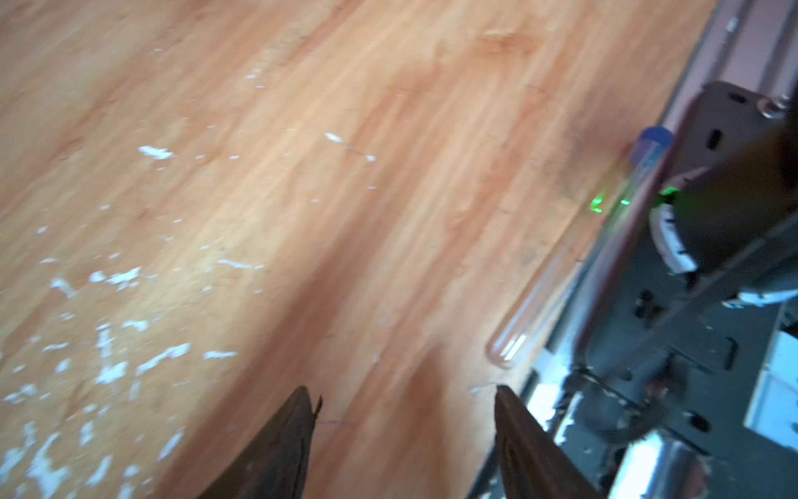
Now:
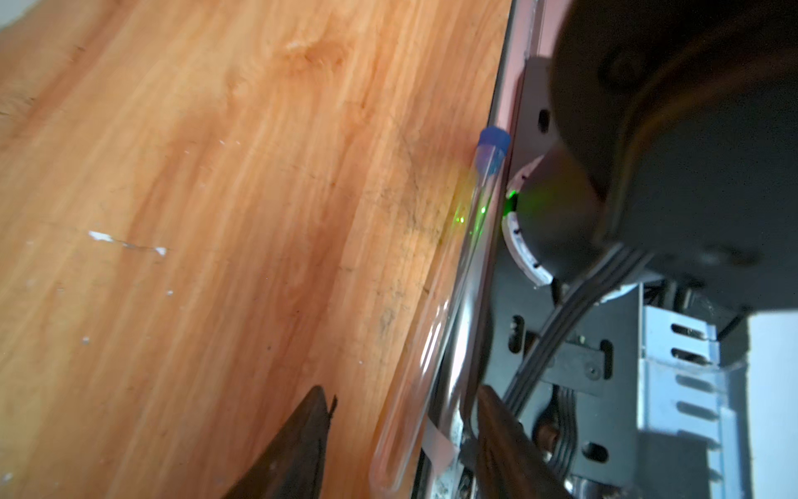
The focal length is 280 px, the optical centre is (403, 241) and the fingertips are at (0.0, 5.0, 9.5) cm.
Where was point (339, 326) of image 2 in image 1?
[489, 249]
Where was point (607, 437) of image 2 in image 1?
[712, 415]
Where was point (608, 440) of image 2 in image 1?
[713, 417]
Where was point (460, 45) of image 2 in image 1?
[641, 59]
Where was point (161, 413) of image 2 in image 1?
[354, 263]
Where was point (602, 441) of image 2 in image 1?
[707, 416]
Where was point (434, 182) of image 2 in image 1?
[592, 165]
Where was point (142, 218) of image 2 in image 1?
[362, 132]
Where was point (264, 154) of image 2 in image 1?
[455, 109]
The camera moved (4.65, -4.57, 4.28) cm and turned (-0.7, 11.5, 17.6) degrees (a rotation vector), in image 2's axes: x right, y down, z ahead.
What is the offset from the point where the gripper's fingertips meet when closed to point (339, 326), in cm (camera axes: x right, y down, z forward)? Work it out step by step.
In image 1: (489, 249)
Lens distortion: small
Without the rotation = (489, 249) rotated by (0.7, -11.5, -17.6) degrees = (429, 228)
Shift in y = 228 - 326 = -98 px
Pixels from centre = 228 - 241 = -13 px
Depth = (focal length * move down - pixels from centre * move ahead) / shift = (280 * (-4.57) - (-13) * 4.28) / (-98) = (-1279.6 - (-55.64)) / (-98) = -1223.96 / (-98) = 12.5 cm
Right of the camera ≈ -2.9 cm
Down from the camera ≈ 3.5 cm
Offset = (right, down, depth) - fingertips = (-2.9, 3.5, 12.5) - (0.0, 5.0, 9.5) = (-2.9, -1.5, 3.0) cm
Between the fingers? no
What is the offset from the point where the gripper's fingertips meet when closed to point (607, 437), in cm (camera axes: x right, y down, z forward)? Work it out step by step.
In image 1: (712, 415)
Lens distortion: small
Without the rotation = (712, 415) rotated by (0.7, -11.5, -17.6) degrees = (636, 305)
Shift in y = 305 - 437 = -132 px
Pixels from centre = 305 - 241 = 64 px
Depth = (focal length * move down - pixels from centre * move ahead) / shift = (280 * (-4.57) - 64 * 4.28) / (-132) = (-1279.6 - 273.92) / (-132) = -1553.52 / (-132) = 11.8 cm
Right of the camera ≈ 8.6 cm
Down from the camera ≈ 7.8 cm
Offset = (right, down, depth) - fingertips = (8.6, 7.8, 11.8) - (0.0, 5.0, 9.5) = (8.6, 2.8, 2.3) cm
Between the fingers? no
